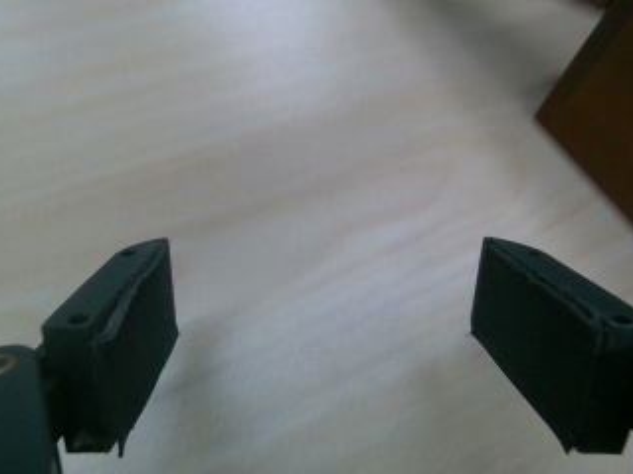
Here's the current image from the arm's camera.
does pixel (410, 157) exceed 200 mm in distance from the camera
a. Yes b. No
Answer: b.
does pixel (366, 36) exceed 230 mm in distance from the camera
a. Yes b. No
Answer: b.
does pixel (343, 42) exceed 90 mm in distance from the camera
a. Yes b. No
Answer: a.
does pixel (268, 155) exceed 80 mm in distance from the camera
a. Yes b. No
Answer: a.
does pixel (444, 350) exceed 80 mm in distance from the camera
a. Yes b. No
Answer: a.
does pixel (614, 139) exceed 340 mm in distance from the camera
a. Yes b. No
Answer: b.
